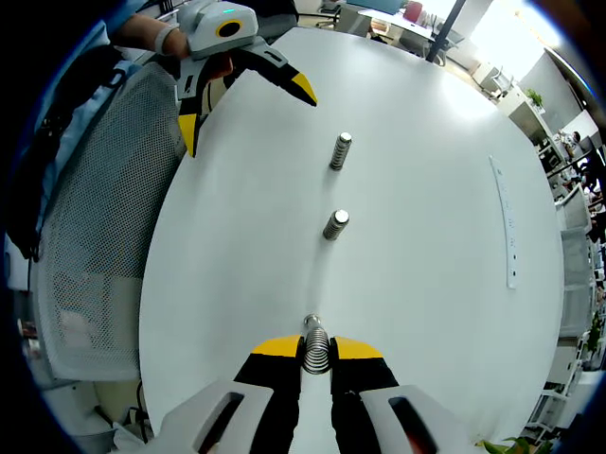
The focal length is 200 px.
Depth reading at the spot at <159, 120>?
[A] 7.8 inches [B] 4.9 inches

[A] 7.8 inches

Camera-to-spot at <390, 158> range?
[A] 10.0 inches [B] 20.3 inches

[A] 10.0 inches

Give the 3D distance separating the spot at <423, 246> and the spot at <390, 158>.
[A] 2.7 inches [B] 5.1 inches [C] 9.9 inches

[B] 5.1 inches

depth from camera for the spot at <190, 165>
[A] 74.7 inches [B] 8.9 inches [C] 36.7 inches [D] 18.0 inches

[B] 8.9 inches

